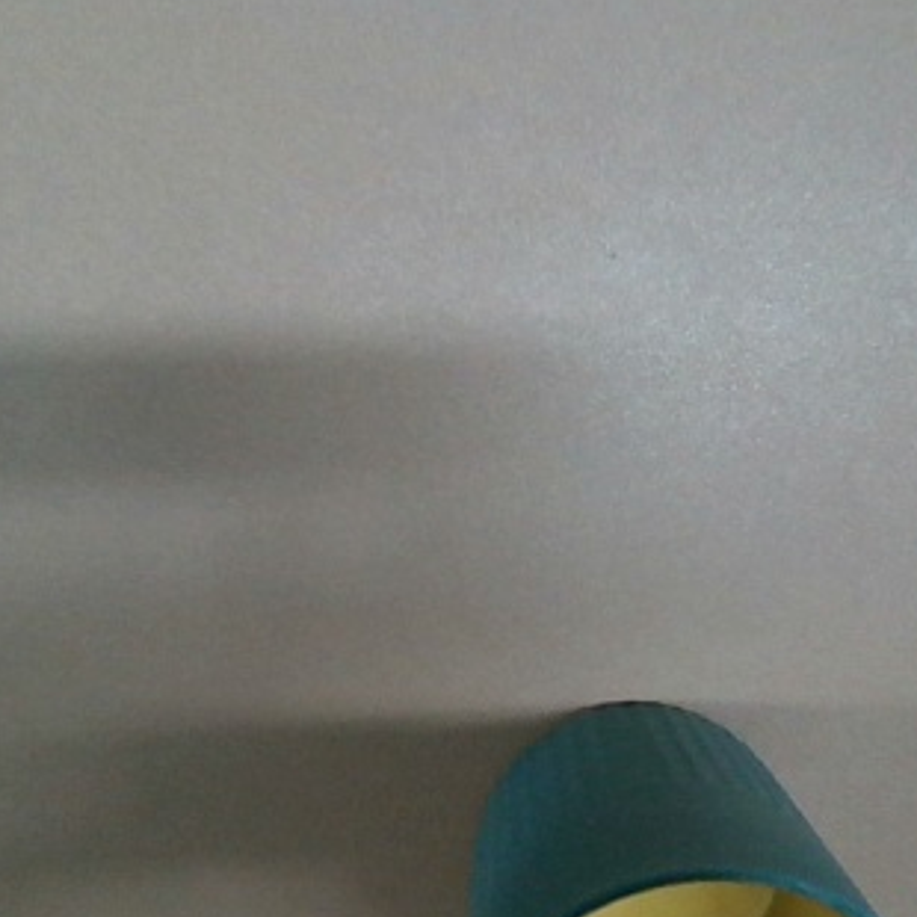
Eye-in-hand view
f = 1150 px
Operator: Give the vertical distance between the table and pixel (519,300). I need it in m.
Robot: about 0.000 m
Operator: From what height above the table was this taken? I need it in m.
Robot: about 0.251 m
